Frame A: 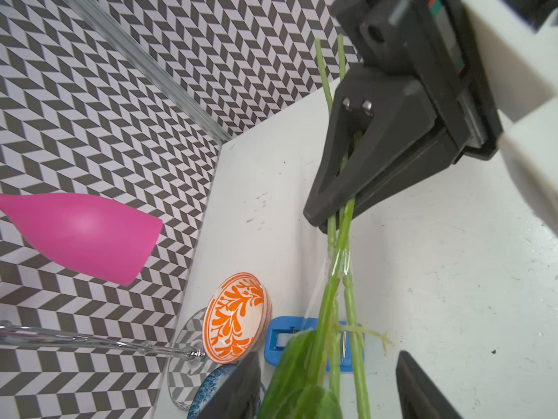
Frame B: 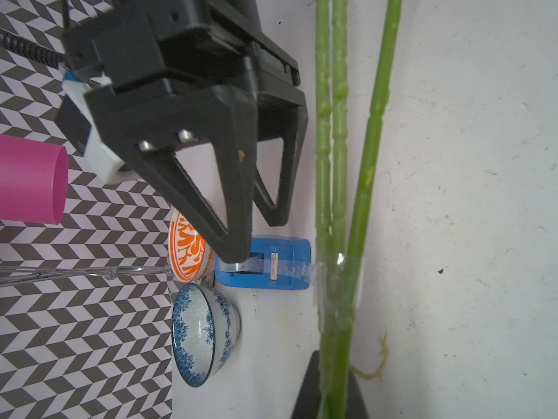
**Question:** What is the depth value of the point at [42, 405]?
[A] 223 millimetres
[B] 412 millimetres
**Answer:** B

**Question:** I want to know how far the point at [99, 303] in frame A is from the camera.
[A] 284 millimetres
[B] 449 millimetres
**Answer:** B

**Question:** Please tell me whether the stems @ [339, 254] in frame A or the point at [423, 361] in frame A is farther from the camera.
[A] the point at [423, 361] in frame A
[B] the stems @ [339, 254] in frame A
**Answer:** A

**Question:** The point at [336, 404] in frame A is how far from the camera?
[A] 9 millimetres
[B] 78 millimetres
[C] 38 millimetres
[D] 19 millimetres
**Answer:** B

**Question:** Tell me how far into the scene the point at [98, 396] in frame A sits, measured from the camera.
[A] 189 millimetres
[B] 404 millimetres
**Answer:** B

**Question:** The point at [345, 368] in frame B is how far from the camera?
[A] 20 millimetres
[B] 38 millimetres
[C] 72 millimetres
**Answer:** C

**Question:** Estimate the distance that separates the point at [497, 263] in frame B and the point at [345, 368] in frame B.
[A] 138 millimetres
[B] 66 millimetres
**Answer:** A

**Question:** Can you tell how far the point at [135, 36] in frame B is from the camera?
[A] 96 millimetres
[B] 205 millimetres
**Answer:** A

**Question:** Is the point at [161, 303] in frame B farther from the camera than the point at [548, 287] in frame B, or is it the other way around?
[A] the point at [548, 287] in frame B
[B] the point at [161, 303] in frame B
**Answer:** B

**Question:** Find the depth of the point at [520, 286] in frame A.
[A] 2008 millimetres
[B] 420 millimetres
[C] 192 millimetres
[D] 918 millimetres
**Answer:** C

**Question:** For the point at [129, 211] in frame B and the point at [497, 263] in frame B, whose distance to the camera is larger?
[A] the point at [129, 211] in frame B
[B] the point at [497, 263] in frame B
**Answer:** A

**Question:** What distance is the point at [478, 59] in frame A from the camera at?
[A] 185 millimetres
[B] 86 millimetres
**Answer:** B

